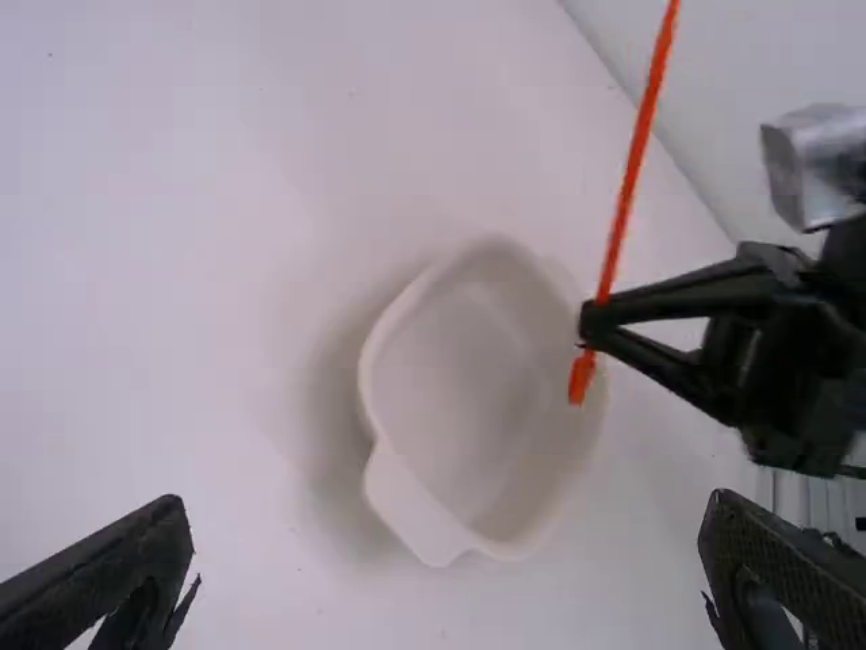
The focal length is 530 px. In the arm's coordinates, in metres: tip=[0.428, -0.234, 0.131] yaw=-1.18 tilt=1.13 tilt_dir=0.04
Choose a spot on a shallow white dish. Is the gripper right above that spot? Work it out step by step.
Shallow white dish: at (482, 447)
Going straight down, the gripper lands at: (210, 594)
Error right in the image ≈ 0.141 m
Error up in the image ≈ 0.087 m
Image right, in the arm's axes = (cos(yaw), sin(yaw)) = (cos(-1.18), sin(-1.18)) = (0.381, -0.925)
Image up, in the arm's axes = (-sin(yaw), cos(yaw)) = (0.925, 0.381)
Move = error right × image right + error up × image up = 0.141 × (0.381, -0.925) + 0.087 × (0.925, 0.381) = (0.134, -0.097) m
Goal = tip + move = (0.428, -0.234) + (0.134, -0.097) = (0.562, -0.331) m
Length of the move = √(0.134² + (-0.097)²) = 0.165 m
Lined up (within 0.02 m)? 0.165 ≥ 0.02, so no
